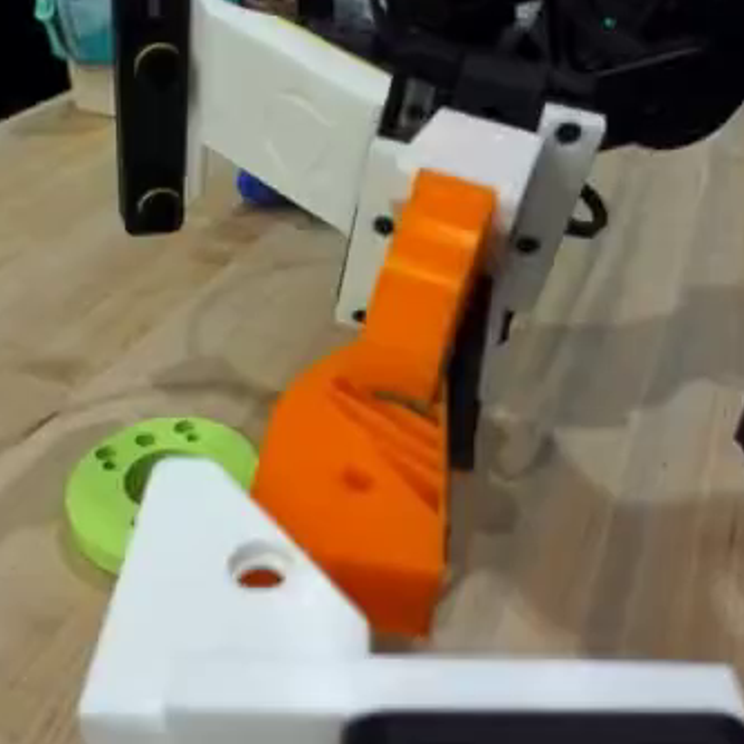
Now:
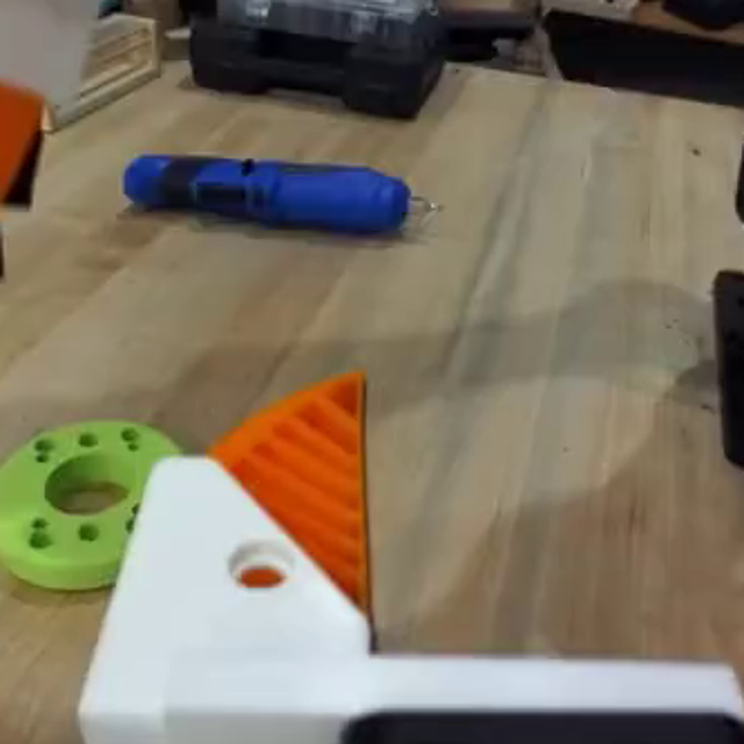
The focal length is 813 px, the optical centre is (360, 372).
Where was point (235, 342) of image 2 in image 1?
[336, 339]
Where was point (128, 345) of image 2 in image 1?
[234, 336]
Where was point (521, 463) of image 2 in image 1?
[618, 476]
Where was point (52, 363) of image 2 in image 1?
[163, 349]
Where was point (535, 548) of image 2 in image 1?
[627, 562]
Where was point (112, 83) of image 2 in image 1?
hidden
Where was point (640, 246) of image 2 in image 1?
out of view
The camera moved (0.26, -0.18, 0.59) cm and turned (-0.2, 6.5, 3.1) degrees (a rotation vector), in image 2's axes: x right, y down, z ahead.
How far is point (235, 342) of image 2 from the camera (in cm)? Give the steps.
In image 1: (336, 339)
Lens distortion: small
Corrected for the turn = (336, 339) rotated by (0.2, -6.5, -3.1) degrees = (241, 340)
Parallax in x = 241 − 235 = 6 px, too small to triangulate
Depth ≈ 48.1 cm
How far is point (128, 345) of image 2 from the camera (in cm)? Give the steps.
In image 1: (234, 336)
Lens distortion: small
Corrected for the turn = (234, 336) rotated by (0.2, -6.5, -3.1) degrees = (136, 342)
Parallax in x = 136 − 128 = 8 px, too small to triangulate
Depth ≈ 47.2 cm
